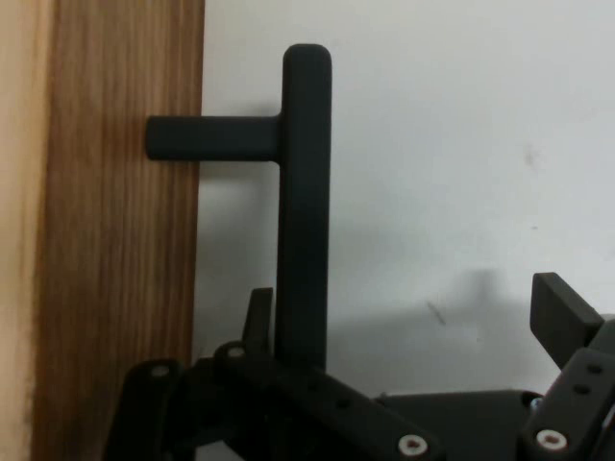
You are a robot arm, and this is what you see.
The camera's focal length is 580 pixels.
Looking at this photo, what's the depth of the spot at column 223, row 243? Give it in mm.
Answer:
229 millimetres.
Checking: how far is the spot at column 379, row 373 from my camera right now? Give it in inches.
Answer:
8.6 inches.
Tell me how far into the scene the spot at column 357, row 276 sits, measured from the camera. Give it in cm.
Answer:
22.5 centimetres.
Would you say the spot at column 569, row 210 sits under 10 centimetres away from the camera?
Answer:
Nope.
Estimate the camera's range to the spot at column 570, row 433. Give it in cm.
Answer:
9.3 centimetres.
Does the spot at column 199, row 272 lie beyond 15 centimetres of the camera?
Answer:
Yep.
